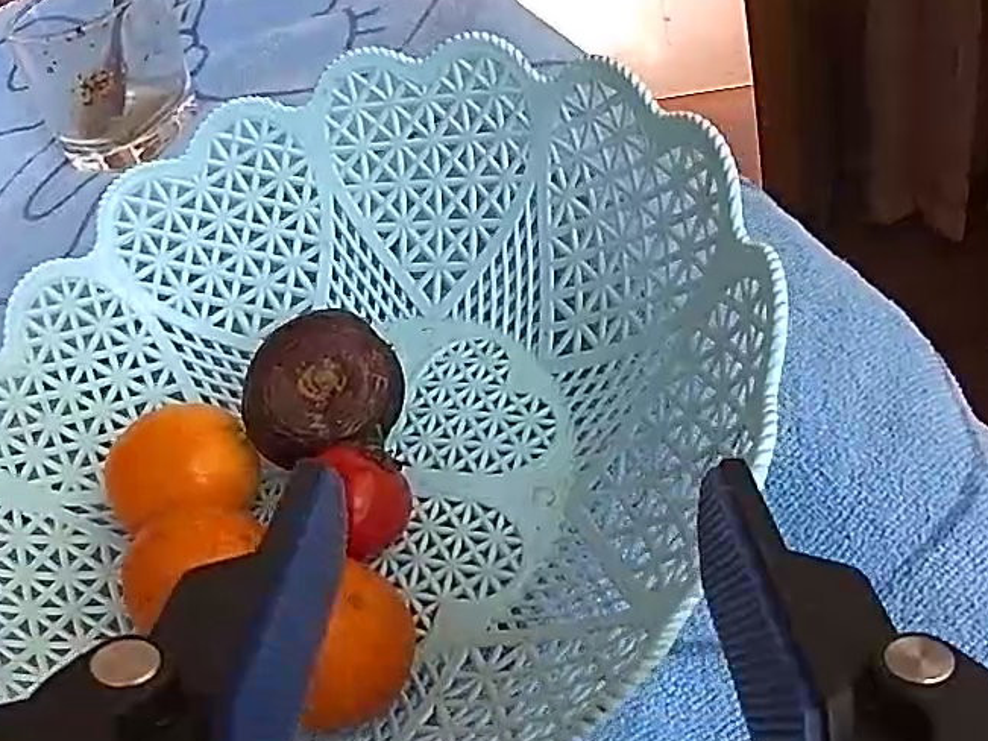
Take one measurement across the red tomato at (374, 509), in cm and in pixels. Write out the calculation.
Actual span ≈ 2.3 cm
Opposite edges: (358, 450), (386, 549)
Span in pixels = sqrt((386 - 358)^2 + (549 - 450)^2) = 103 px
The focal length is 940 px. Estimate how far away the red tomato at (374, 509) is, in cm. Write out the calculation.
Distance = focal length * actual span / span in pixels = 940 * 2.3 / 103 = 21.0 cm
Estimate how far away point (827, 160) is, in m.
0.976
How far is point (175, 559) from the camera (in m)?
0.188
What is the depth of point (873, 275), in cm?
112.8
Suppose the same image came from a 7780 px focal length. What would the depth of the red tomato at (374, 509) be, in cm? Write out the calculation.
Distance = focal length * actual span / span in pixels = 7780 * 2.3 / 103 = 173.7 cm
